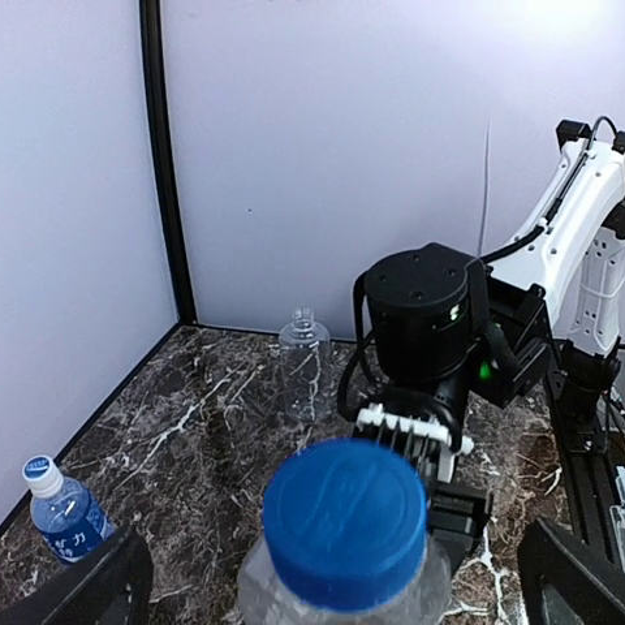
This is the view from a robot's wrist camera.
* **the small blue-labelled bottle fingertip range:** 33.0 cm
